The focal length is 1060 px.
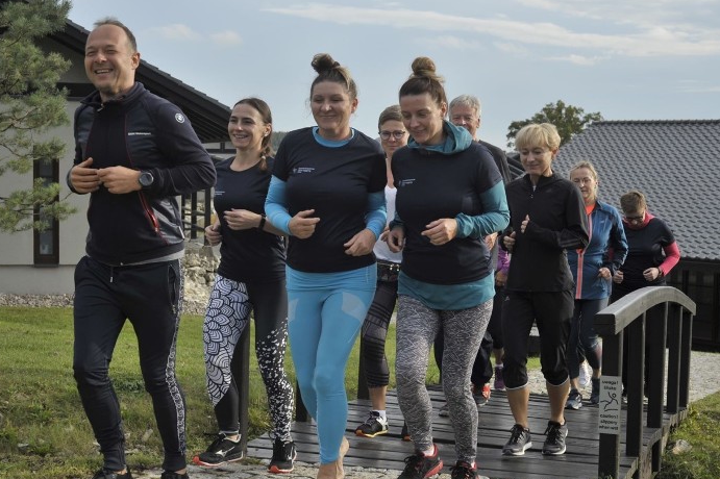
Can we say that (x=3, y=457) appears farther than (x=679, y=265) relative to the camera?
No

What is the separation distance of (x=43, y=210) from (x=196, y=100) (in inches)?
233

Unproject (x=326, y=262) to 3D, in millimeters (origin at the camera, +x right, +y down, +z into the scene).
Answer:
(-165, 116, 5235)

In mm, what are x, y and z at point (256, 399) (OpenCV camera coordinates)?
(-872, 1353, 8942)

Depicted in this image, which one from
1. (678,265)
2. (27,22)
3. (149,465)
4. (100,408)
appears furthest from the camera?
(678,265)

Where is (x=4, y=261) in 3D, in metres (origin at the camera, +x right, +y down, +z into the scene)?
(-6.57, 0.41, 19.64)

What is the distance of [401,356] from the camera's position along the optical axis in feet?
17.6

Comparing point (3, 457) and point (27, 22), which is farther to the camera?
point (27, 22)

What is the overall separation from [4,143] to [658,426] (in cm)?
988

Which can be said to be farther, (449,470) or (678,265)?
(678,265)

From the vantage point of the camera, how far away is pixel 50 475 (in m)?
5.80

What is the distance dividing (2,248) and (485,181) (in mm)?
16065

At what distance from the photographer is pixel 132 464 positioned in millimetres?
6075

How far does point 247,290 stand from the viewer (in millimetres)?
5971

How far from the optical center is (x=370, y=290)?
5340 millimetres

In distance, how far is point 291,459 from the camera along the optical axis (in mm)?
5974

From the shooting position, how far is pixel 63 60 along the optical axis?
13.8 meters

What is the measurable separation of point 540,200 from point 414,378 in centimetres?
176

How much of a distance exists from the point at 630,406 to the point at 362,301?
2.30 meters

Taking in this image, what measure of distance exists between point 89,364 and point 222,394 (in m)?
1.29

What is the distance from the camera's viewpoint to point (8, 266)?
64.5 feet

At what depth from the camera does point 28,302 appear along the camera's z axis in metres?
19.2

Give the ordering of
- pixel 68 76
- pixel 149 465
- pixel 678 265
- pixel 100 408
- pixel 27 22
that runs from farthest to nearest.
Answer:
1. pixel 678 265
2. pixel 68 76
3. pixel 27 22
4. pixel 149 465
5. pixel 100 408
